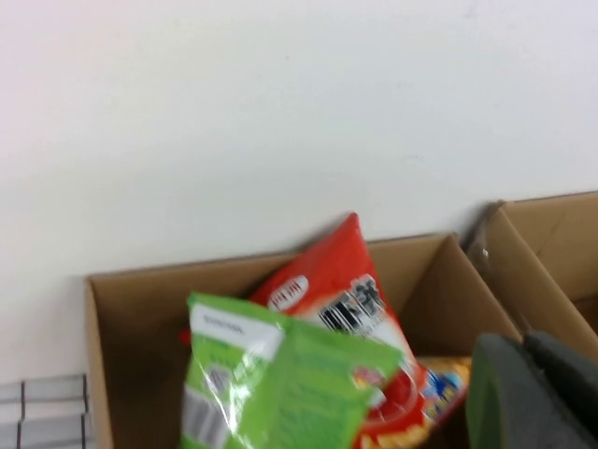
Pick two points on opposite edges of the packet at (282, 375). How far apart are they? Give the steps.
Physical size ≈ 12.1 cm
Endpoints: (188, 371), (386, 381)
Size in pixels = √((386 − 188)² + (381 − 371)²) = 198 px
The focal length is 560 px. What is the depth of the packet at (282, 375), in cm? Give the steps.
Distance = focal length × physical size ÷ size in pixels = 560 × 12.1 ÷ 198 = 34.2 cm
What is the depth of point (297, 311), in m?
0.425
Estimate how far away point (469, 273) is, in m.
0.482
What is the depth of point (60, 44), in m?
0.292
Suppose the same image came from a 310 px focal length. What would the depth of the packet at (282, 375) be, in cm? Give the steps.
Distance = focal length × physical size ÷ size in pixels = 310 × 12.1 ÷ 198 = 18.9 cm
